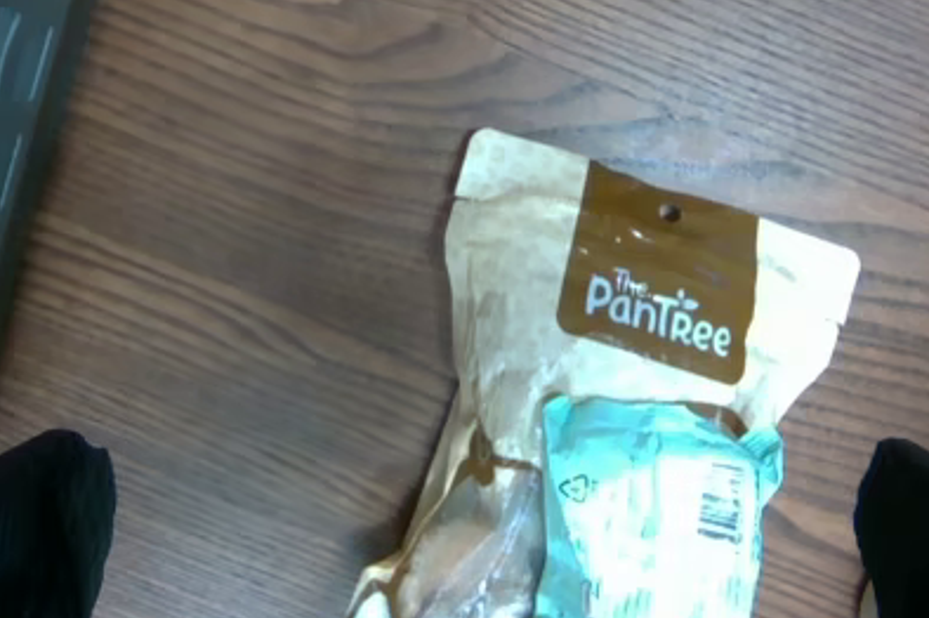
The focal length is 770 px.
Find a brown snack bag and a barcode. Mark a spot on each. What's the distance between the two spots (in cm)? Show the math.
Brown snack bag: pixel (637, 296), depth ≈ 25.8 cm
Barcode: pixel (720, 508), depth ≈ 23.6 cm
Difference in the image plane ≈ 6.7 cm
Depth difference = 25.8 - 23.6 = 2.2 cm
Distance = √(difference in the image plane² + depth difference²) = √(6.7² + 2.2²) = 7.1 cm
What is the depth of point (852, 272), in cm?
28.8
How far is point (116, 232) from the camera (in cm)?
29.1
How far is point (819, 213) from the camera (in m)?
0.29
